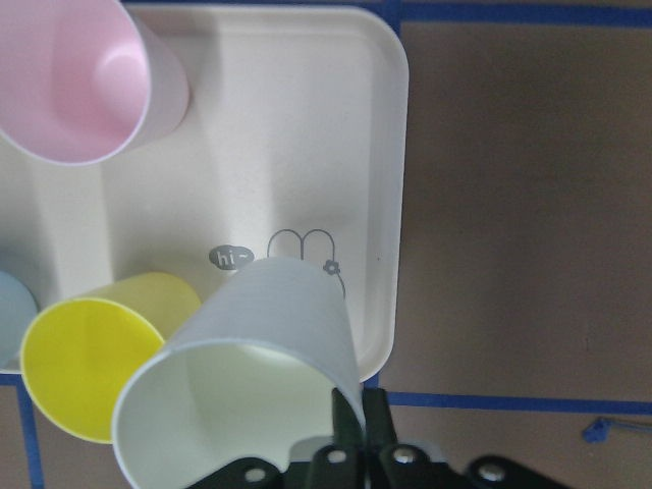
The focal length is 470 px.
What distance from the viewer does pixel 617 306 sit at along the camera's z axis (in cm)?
29.9

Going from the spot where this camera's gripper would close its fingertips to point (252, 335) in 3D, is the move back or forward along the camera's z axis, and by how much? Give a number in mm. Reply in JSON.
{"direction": "back", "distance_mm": 23}

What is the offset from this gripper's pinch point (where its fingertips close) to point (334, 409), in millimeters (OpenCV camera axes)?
(-11, -8, -16)

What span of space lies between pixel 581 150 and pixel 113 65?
0.272 meters

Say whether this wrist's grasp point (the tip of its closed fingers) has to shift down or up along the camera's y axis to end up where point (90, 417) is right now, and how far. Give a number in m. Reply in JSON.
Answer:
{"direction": "down", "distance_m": 0.030}

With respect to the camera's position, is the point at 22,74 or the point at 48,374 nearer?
the point at 22,74

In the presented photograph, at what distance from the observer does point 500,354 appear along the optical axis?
309mm

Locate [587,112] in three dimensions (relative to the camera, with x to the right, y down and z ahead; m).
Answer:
(0.149, -0.077, 0.271)

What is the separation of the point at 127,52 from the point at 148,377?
192 millimetres

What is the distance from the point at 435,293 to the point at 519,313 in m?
0.055

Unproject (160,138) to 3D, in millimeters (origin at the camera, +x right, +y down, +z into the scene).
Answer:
(-96, -62, 269)

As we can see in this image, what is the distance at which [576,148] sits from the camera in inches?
10.86

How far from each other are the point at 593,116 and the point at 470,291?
4.89 inches

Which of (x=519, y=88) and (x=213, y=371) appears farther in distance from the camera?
(x=519, y=88)

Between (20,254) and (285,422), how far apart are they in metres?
0.217

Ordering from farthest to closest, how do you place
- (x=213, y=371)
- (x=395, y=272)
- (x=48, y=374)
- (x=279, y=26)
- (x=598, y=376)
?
(x=598, y=376) > (x=395, y=272) > (x=279, y=26) > (x=48, y=374) > (x=213, y=371)

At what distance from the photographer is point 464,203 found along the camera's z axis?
286 millimetres

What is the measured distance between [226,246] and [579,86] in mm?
226

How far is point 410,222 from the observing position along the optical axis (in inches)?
11.41

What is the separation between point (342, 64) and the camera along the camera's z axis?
0.266 m

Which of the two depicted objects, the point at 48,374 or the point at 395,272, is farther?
the point at 395,272

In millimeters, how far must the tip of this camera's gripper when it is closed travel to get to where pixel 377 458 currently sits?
39

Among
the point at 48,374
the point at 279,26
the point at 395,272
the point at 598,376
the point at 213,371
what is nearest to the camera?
the point at 213,371

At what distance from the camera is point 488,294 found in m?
0.299

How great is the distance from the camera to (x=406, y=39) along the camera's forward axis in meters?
0.264

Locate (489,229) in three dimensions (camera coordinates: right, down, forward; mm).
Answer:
(98, -10, 289)

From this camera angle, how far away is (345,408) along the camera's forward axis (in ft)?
0.467
